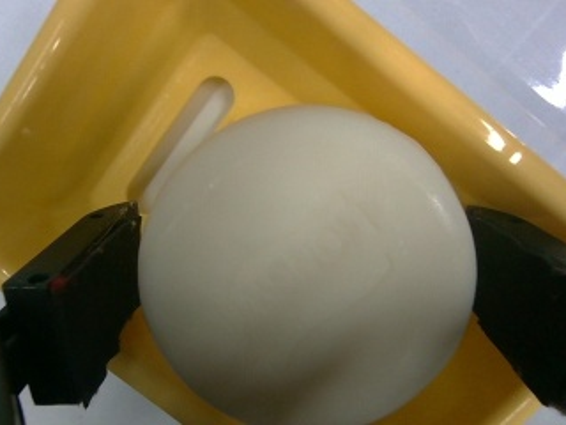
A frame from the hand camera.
the white soap bar seen at x=305, y=266 camera range: 6.8 centimeters
closer: the spot at x=338, y=262 or the spot at x=271, y=105: the spot at x=338, y=262
less depth (the spot at x=108, y=340 vs the spot at x=267, y=57): the spot at x=108, y=340
range to the yellow dish seen at x=29, y=151: 8.3 centimeters
the spot at x=305, y=287 depth estimate: 6.9 centimeters
depth reading for the spot at x=128, y=101: 9.6 centimeters
the spot at x=144, y=388 depth from viewpoint: 8.1 centimeters
point-to-point distance the yellow dish seen at x=29, y=151–the white soap bar seen at x=305, y=266: 6.7 centimeters
